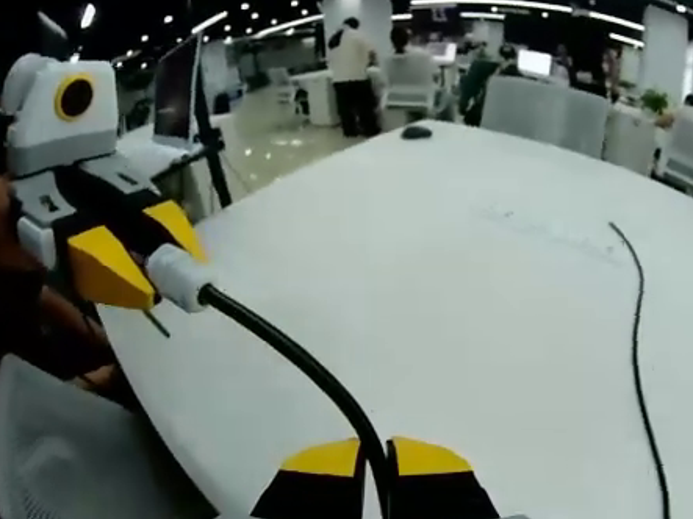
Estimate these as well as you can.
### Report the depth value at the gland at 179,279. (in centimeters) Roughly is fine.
11 centimeters

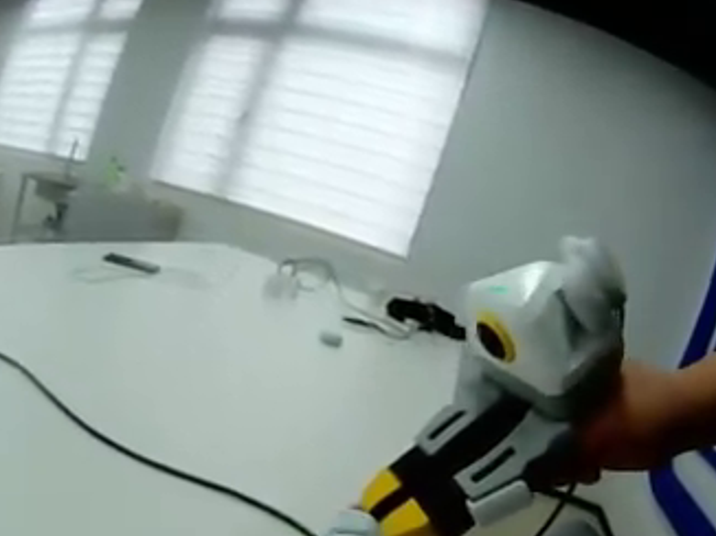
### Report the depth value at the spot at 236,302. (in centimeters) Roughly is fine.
119 centimeters

